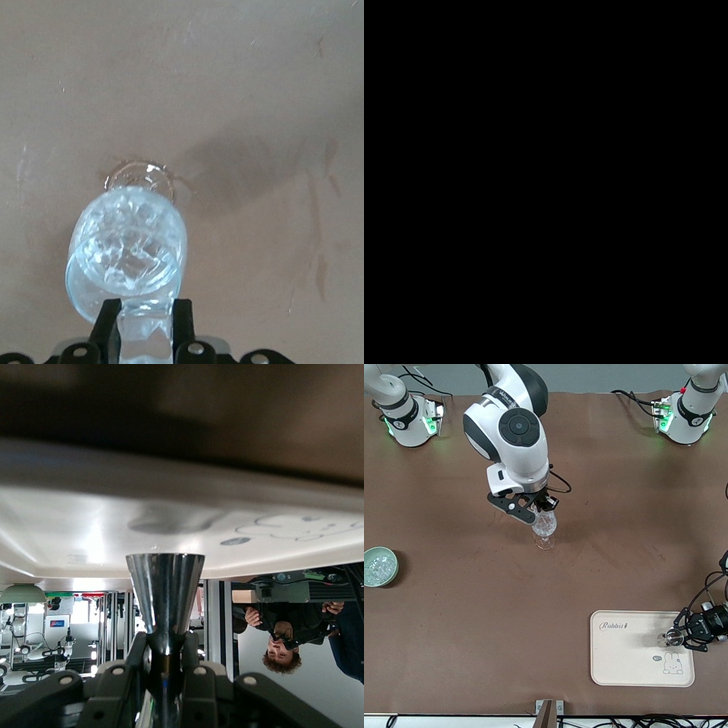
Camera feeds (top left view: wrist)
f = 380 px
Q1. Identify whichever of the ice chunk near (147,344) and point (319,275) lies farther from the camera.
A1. point (319,275)

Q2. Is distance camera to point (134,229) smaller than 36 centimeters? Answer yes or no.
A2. yes

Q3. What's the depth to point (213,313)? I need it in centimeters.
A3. 43.1 centimeters

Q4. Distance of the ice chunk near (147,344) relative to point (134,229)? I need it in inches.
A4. 4.2 inches

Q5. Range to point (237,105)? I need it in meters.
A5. 0.382 meters

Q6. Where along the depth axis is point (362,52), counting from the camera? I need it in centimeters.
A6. 37.7 centimeters

